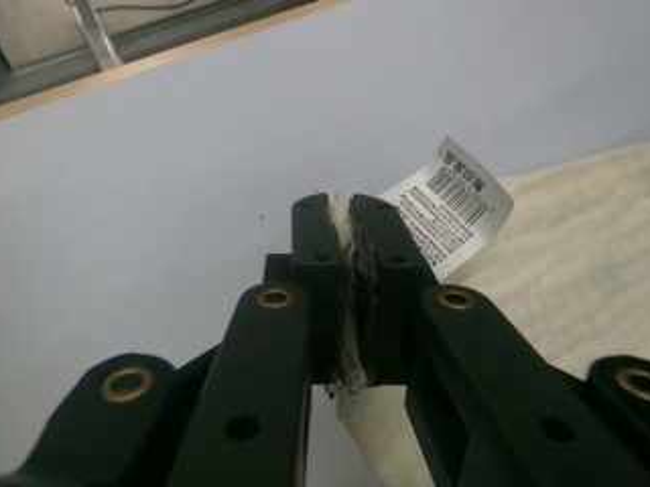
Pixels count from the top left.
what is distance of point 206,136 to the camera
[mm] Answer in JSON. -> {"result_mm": 220}
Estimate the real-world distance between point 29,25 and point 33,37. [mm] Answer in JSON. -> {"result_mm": 83}
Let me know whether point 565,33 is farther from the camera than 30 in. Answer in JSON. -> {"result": false}
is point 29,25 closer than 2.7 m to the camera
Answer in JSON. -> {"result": true}
